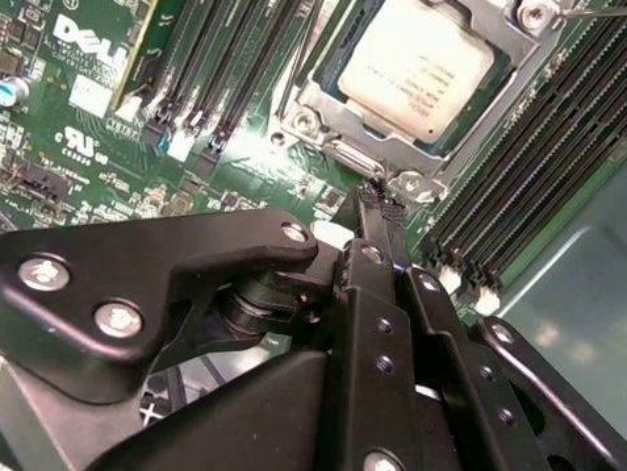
depth of the point at 289,429
I need it in meters. Digits only.
Answer:
0.071
depth from camera for the point at 19,225
I need it in meters. Digits only.
Answer:
0.221
Please tell me the depth of the point at 30,159 as seen from the camera. I need it in meters. Digits only.
Answer:
0.206
What's the camera depth reading for the point at 1,119? I need it in meters. Digits only.
Answer:
0.198
The point at 74,132 is how far from the camera? I need it in meters. Digits only.
Answer:
0.200
Is the point at 467,250 out past 0.53 metres from the camera?
Answer:
No
